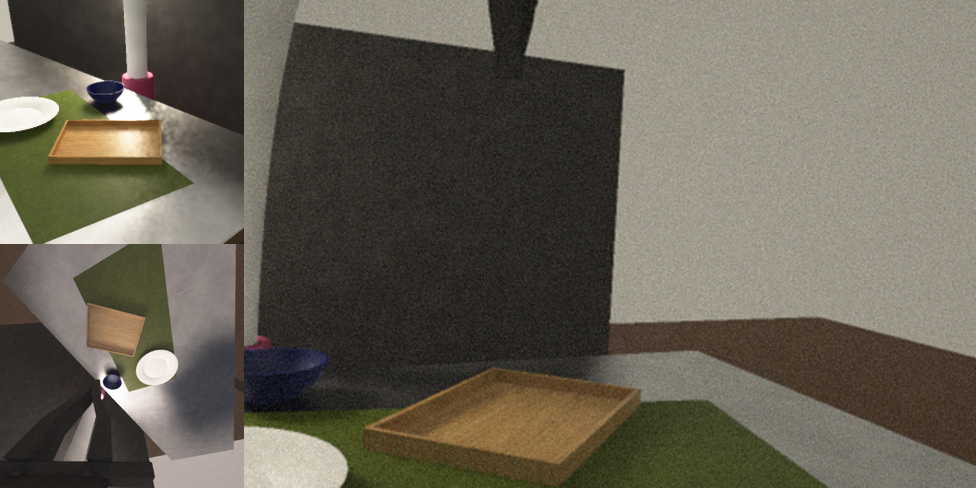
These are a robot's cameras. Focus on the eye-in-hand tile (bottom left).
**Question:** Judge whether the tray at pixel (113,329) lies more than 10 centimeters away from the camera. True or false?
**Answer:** true

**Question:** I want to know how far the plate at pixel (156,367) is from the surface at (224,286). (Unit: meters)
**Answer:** 0.350 meters

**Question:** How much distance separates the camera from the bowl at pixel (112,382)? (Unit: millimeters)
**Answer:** 483 millimeters

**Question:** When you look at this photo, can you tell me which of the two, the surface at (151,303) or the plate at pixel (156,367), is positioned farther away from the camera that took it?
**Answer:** the plate at pixel (156,367)

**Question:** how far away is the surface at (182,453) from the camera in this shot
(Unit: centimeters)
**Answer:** 97.7 centimeters

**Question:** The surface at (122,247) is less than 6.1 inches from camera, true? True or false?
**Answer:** false

